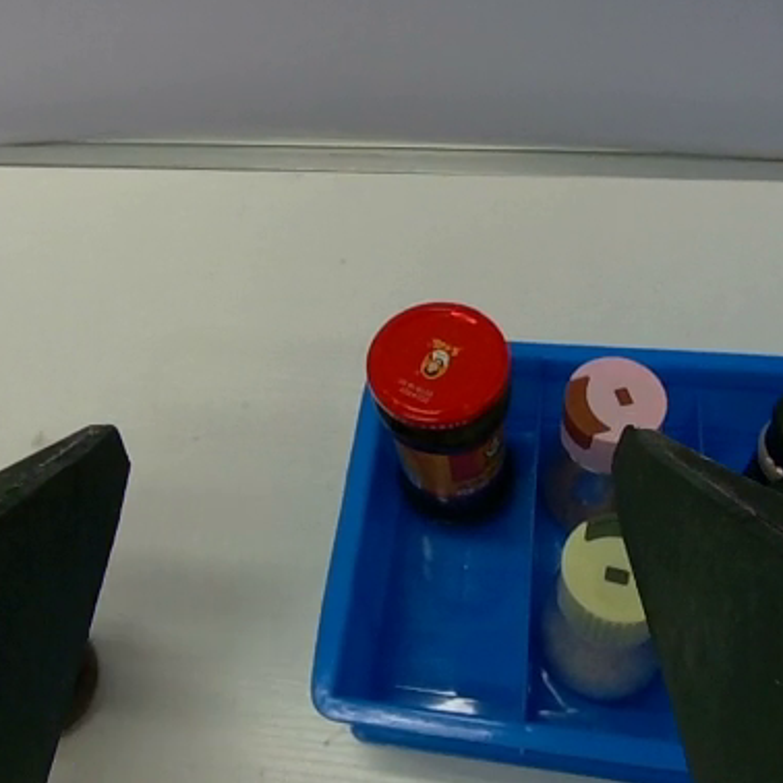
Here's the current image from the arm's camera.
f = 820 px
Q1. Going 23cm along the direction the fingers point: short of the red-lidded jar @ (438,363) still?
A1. no

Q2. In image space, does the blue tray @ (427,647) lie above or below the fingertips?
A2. In the image, the blue tray @ (427,647) is below the fingertips.

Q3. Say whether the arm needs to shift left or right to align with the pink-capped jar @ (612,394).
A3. I'm going with right.

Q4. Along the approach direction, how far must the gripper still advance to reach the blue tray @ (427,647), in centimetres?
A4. Roughly 7.3cm.

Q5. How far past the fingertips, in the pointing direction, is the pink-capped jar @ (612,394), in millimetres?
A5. 144mm from the fingertips.

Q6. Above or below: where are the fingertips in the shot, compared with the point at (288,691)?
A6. The fingertips appear above the point at (288,691) in the shot.

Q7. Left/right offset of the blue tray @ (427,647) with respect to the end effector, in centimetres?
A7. It comes to 3.3cm right.

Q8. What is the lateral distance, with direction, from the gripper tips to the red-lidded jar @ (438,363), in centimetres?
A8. Close to 3.3cm right.

